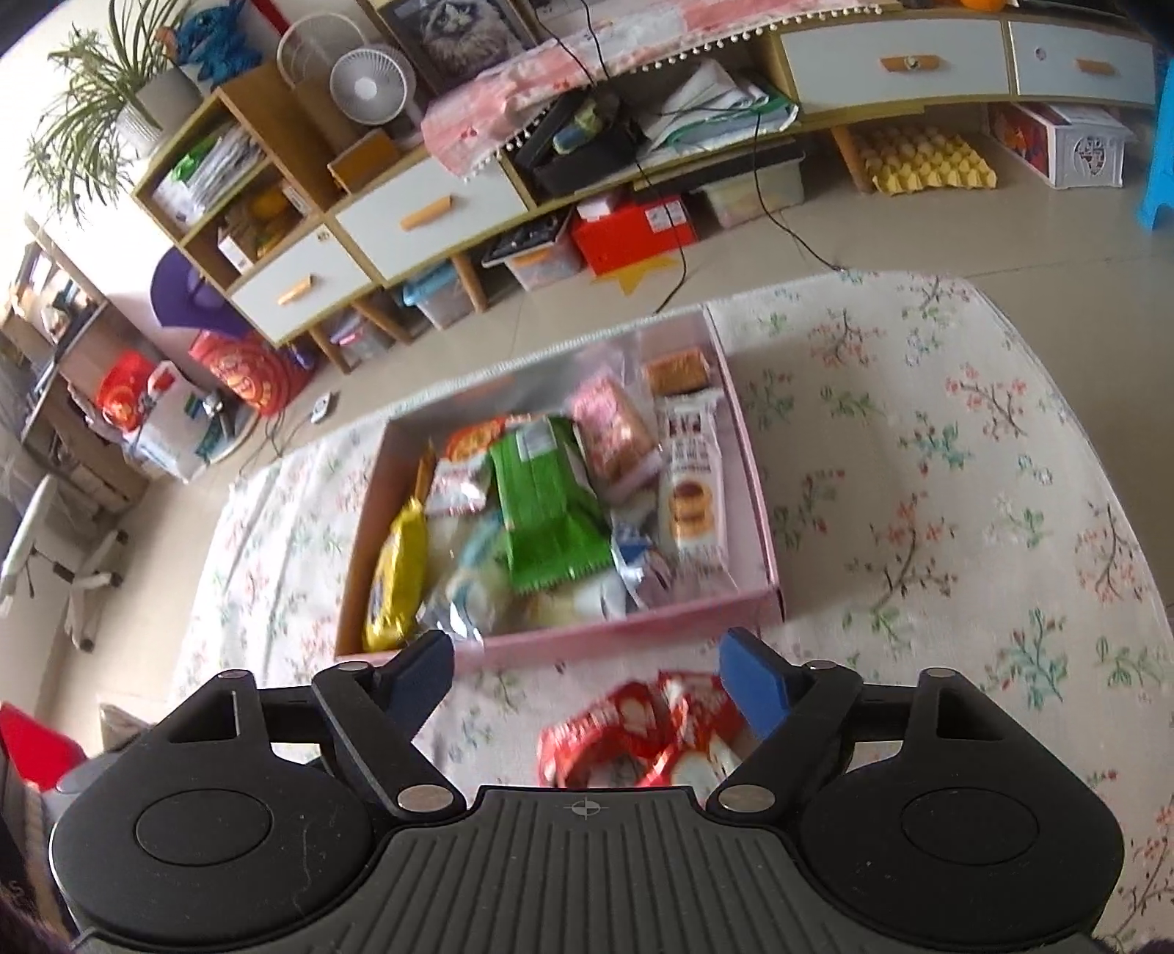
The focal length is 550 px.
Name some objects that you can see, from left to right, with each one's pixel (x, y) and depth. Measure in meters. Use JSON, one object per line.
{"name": "white storage box", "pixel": [359, 341], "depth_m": 1.250}
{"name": "white electric fan", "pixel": [373, 85], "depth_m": 0.775}
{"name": "yellow snack packet", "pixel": [397, 592], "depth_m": 0.287}
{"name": "white storage box", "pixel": [439, 293], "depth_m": 1.140}
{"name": "white storage box", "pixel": [538, 269], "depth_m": 1.075}
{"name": "pink cardboard box", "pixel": [543, 381], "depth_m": 0.371}
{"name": "green snack bag", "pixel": [556, 531], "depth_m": 0.267}
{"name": "red snack packet", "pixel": [630, 721], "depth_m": 0.229}
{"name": "red box", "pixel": [636, 232], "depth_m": 0.964}
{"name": "red snack packet", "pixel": [706, 723], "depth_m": 0.211}
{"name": "white storage box", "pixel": [735, 200], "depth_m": 0.912}
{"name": "yellow egg tray", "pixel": [905, 159], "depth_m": 0.818}

